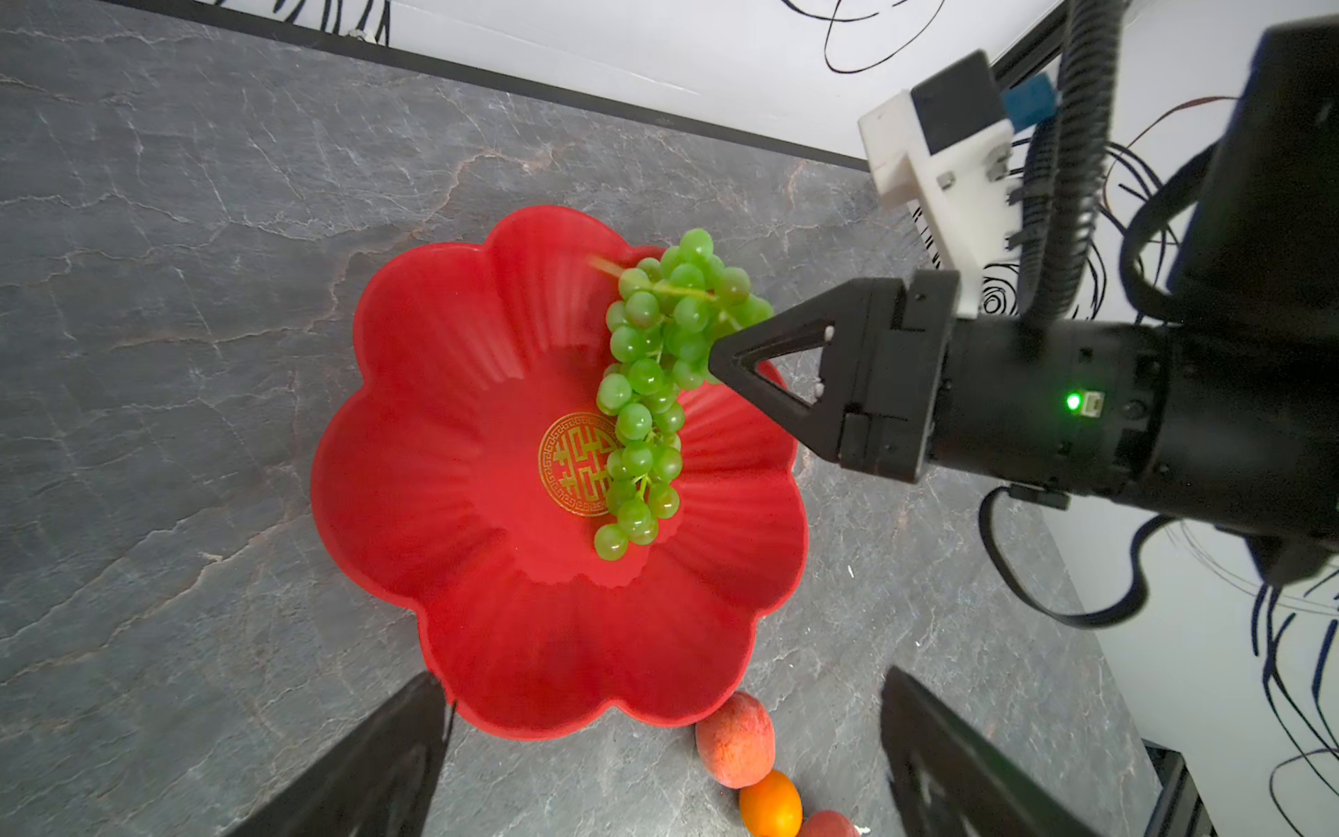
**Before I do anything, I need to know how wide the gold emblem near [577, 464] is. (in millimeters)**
about 40 mm

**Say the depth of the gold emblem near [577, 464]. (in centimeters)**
about 27.5 cm

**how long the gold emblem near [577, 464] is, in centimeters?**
about 5.7 cm

